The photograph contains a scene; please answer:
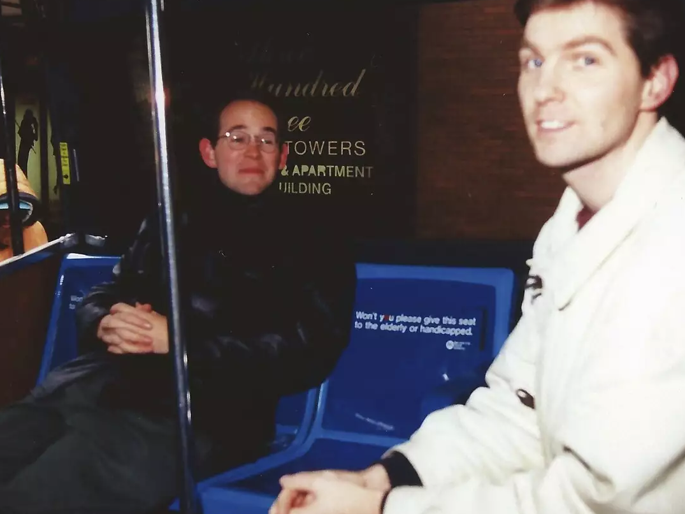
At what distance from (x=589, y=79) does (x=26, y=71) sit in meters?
9.49

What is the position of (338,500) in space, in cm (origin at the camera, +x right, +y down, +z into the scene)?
(-1, 45, 143)

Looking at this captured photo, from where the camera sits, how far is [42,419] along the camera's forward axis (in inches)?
99.1

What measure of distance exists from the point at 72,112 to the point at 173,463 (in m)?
2.27

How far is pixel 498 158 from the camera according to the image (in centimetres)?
763

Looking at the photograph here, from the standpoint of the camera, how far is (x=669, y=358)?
3.73 ft

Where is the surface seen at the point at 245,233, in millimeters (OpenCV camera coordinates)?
(-329, -81, 2655)

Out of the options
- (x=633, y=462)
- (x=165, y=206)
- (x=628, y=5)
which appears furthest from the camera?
(x=165, y=206)

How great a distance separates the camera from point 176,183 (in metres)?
1.93

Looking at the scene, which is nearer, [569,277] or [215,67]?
[569,277]

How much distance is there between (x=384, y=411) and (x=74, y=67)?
2.36 meters

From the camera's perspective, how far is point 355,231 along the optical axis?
308 inches

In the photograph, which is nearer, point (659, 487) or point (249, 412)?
point (659, 487)

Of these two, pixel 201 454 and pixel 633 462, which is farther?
pixel 201 454

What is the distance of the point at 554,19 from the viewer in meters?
1.42

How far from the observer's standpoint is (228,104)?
2690 millimetres

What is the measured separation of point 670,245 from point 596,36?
1.35ft

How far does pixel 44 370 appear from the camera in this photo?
334 cm

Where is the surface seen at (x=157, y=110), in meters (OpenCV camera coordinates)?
(-0.45, -0.36, 1.93)

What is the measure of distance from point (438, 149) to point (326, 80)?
1.31m

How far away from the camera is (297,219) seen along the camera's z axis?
263 centimetres

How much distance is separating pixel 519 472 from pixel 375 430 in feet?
4.00

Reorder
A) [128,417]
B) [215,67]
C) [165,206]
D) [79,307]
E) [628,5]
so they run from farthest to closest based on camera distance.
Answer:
[215,67] > [79,307] > [128,417] > [165,206] > [628,5]
